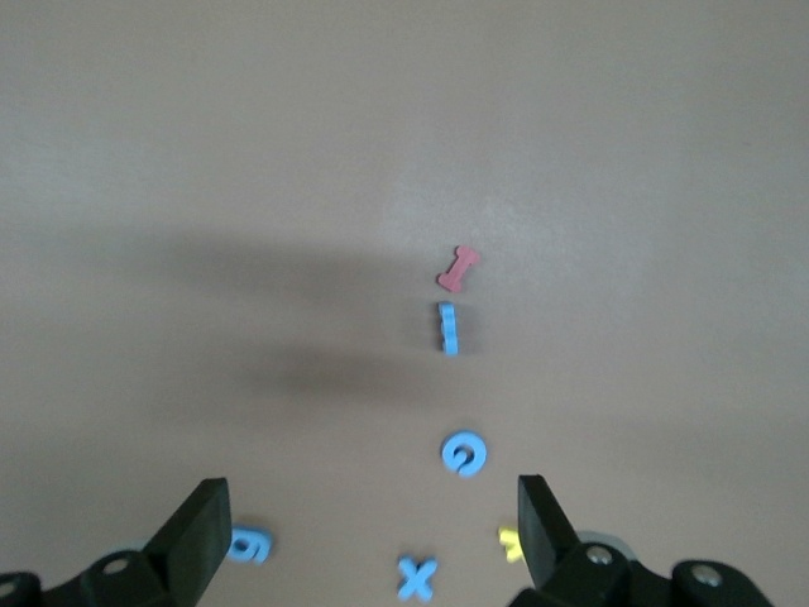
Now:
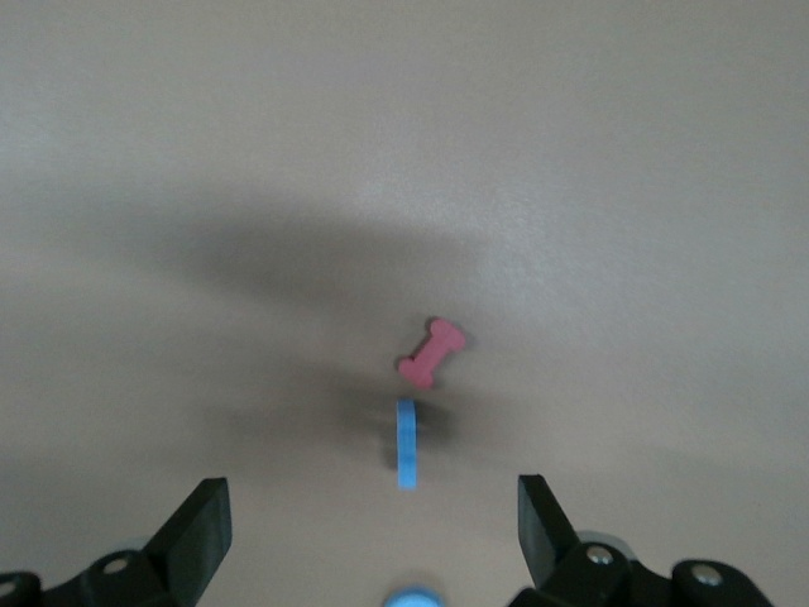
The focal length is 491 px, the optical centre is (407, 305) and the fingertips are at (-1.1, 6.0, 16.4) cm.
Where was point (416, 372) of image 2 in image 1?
[450, 280]
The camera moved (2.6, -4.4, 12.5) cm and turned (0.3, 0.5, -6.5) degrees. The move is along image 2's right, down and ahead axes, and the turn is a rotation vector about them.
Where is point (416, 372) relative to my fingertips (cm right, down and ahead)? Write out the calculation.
Same point in image 1: (450, 280)
Lens distortion: small
Corrected for the turn = (450, 280) rotated by (-0.3, -0.5, 6.5) degrees = (448, 287)
Shift in y = 287 - 372 = -85 px
Pixels from centre = 287 - 305 = -18 px
Depth = (focal length * move down - pixels from centre * move ahead) / shift = (491 * (-4.4) - (-18) * 12.5) / (-85) = (-2160.4 - (-225)) / (-85) = -1935.4 / (-85) = 22.8 cm
Right of the camera = (x - centre x) * depth / focal length = (416 - 407) * 22.8 / 491 = 0.4 cm
Down from the camera = (y - centre y) * depth / focal length = (372 - 305) * 22.8 / 491 = 3.1 cm
From the fingertips = (right, down, depth) - fingertips = (0.4, 3.1, 22.8) - (-1.1, 6.0, 16.4) = (1.5, -2.9, 6.4) cm
Between the fingers? no
